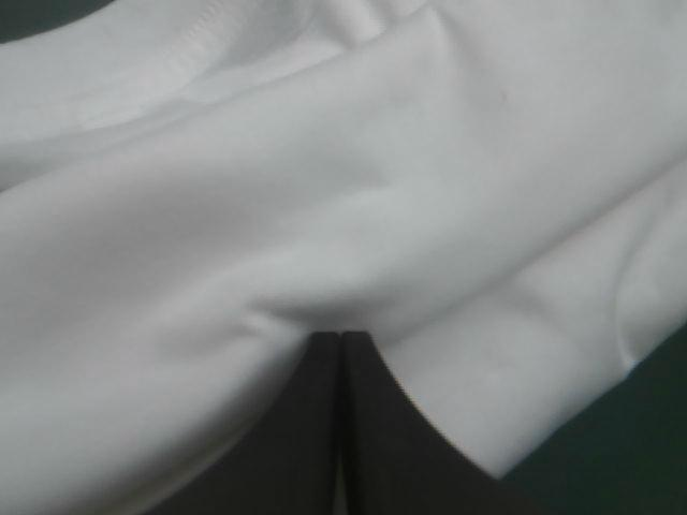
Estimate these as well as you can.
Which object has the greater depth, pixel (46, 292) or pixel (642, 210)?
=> It would be pixel (642, 210).
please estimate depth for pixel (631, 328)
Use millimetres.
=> 154 mm.
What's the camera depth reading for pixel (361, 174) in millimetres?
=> 141 mm from the camera.
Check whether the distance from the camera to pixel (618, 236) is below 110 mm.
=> no
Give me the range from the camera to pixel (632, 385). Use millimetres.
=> 151 mm.
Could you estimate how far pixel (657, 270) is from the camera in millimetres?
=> It's 158 mm away.
